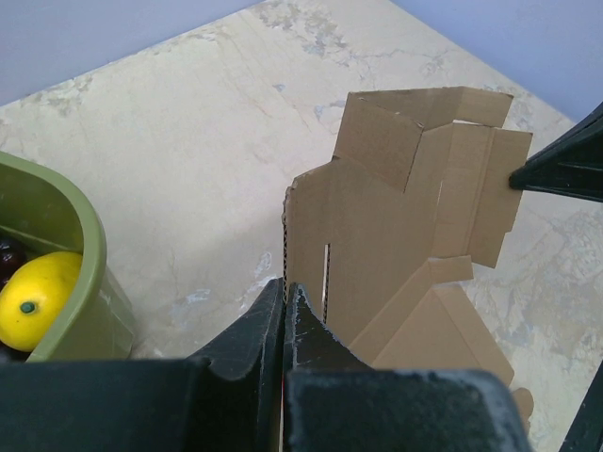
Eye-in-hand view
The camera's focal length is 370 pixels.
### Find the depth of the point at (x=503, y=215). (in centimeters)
about 31.2 centimeters

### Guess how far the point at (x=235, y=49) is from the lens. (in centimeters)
about 55.9 centimeters

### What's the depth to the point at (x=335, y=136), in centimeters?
about 49.8 centimeters

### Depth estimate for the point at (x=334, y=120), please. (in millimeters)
about 514 millimeters

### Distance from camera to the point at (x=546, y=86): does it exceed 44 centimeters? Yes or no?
yes

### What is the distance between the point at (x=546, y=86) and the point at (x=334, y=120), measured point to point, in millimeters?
about 402 millimeters

